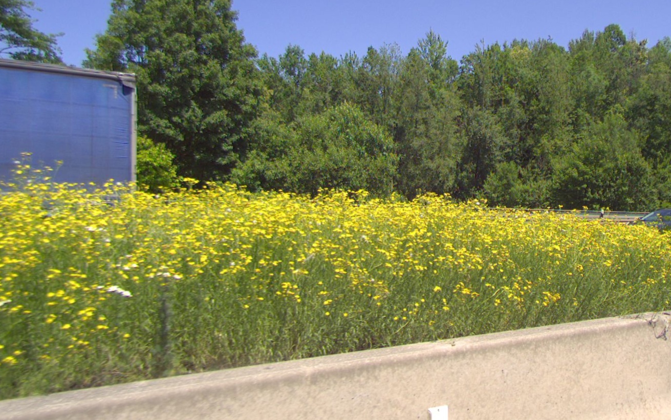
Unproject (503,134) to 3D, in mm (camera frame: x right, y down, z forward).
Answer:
(16915, -7243, 48969)

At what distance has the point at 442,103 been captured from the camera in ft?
158

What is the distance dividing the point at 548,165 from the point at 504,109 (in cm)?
895

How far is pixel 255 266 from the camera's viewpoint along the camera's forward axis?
2531 mm

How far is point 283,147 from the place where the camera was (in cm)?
2594

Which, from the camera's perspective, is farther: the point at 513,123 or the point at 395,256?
the point at 513,123

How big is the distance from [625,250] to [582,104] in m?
62.4

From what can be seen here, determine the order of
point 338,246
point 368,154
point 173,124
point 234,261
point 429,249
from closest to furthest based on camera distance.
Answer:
1. point 234,261
2. point 338,246
3. point 429,249
4. point 173,124
5. point 368,154

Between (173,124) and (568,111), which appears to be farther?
(568,111)

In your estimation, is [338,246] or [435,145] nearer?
[338,246]

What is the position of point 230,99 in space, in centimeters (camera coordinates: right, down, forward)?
(-480, -493, 2419)

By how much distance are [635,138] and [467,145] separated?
19740mm

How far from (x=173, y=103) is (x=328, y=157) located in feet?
39.2

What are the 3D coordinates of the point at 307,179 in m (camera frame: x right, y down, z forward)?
(-1.22, -1.35, 23.84)

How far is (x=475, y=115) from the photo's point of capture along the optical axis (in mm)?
47933

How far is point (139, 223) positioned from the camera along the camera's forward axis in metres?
2.76

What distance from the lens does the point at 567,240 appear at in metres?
3.30

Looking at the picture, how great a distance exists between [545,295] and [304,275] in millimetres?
1472

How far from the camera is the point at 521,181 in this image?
46.1 m

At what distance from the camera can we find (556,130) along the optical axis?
5107 cm

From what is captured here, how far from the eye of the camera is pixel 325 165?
24.3 meters

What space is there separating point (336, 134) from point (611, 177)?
27640 millimetres

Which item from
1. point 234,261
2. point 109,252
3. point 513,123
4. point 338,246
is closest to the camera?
point 109,252
